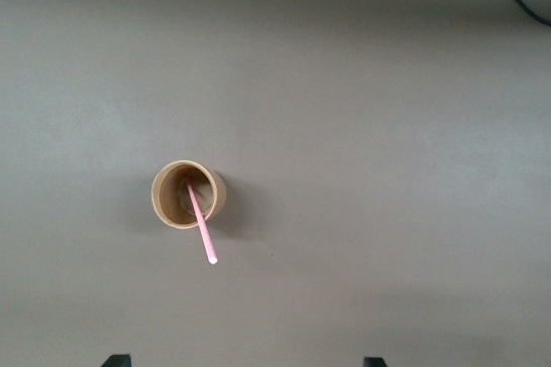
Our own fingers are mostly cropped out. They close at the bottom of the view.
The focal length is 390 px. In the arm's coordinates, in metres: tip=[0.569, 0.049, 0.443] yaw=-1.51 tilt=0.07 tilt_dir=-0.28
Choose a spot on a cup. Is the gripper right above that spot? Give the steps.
Cup: pixel (169, 194)
Where the gripper would land: (261, 248)
Offset right in the image ~ -0.121 m
Offset up in the image ~ 0.084 m
Image right, in the arm's axes = (cos(yaw), sin(yaw)) = (cos(-1.51), sin(-1.51)) = (0.061, -0.998)
Image up, in the arm's axes = (-sin(yaw), cos(yaw)) = (0.998, 0.061)
Move = offset right * image right + offset up * image up = -0.121 * (0.061, -0.998) + 0.084 * (0.998, 0.061) = (0.076, 0.126) m
New position = tip + move = (0.569, 0.049) + (0.076, 0.126) = (0.645, 0.175) m
Length of the move = sqrt(0.076**2 + 0.126**2) = 0.147 m
Lined up (within 0.02 m)? 0.147 >= 0.02, so no
